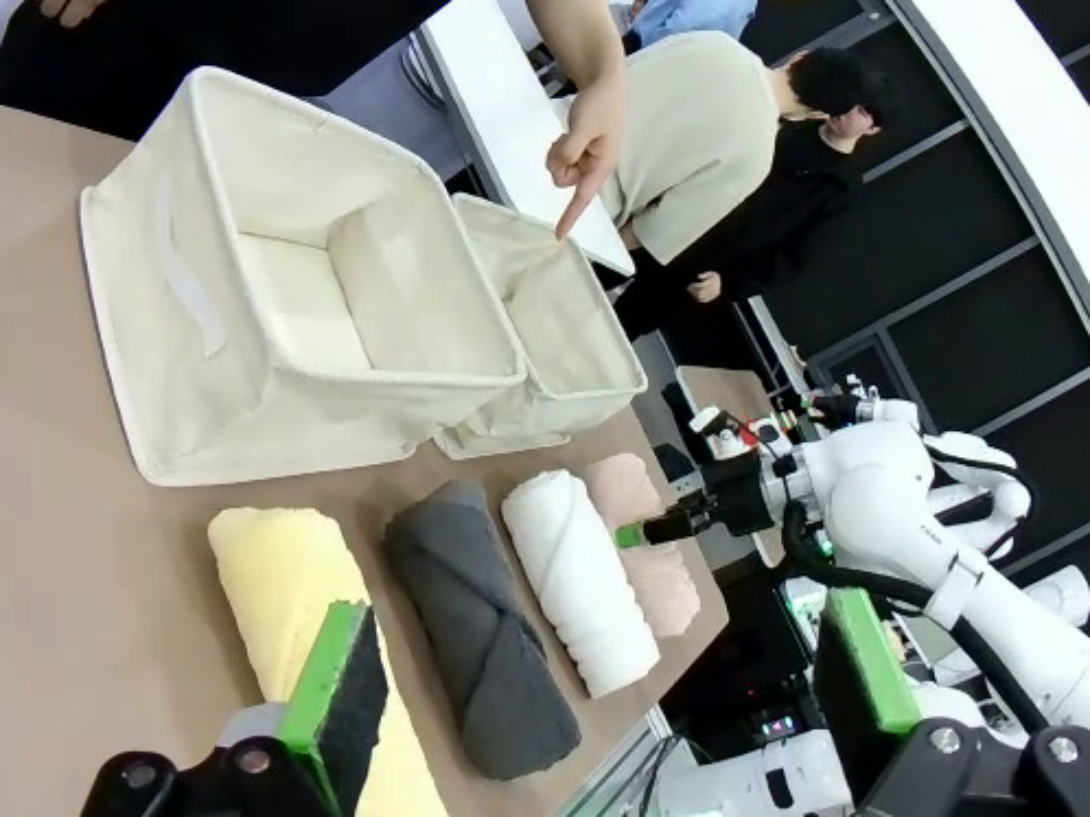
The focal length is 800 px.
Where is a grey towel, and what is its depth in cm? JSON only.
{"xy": [443, 546], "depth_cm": 53.4}
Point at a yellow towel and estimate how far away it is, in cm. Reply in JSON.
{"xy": [287, 564], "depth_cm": 40.1}
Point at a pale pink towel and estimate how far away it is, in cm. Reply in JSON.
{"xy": [622, 498], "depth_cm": 90.4}
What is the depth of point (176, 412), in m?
0.407
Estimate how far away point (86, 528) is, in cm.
35.5
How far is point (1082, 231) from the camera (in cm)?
353.5
